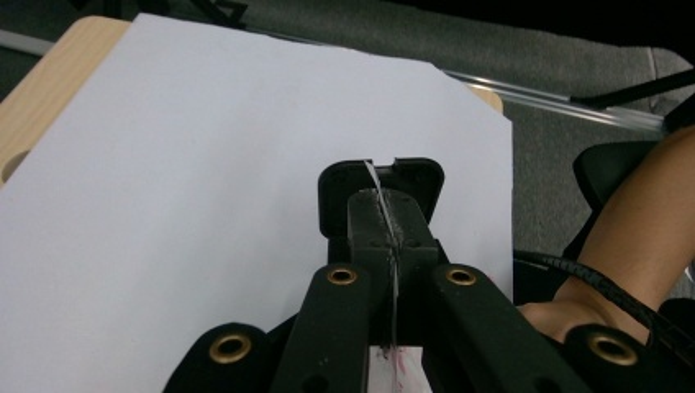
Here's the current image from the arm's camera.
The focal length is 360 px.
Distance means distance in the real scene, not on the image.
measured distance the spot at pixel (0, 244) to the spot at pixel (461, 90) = 506 mm.
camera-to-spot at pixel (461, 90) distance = 439 mm.
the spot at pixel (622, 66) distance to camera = 1430 mm.
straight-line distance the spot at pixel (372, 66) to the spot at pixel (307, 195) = 200 mm.
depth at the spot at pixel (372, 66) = 451 mm.
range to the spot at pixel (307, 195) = 364 mm.
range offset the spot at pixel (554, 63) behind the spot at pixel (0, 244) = 1094 mm.
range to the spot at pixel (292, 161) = 382 mm.
